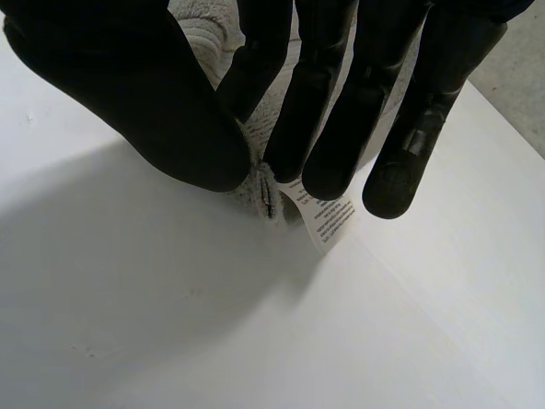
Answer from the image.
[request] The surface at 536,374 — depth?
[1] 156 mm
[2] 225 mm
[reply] 2
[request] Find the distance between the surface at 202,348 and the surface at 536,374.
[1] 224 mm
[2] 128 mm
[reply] 1
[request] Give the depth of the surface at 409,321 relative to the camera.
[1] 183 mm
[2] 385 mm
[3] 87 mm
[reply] 1
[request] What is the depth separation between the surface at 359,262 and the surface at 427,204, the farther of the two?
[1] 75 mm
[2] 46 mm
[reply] 1
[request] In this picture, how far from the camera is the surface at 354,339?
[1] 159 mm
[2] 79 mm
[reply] 1
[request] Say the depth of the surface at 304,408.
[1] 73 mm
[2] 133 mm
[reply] 2
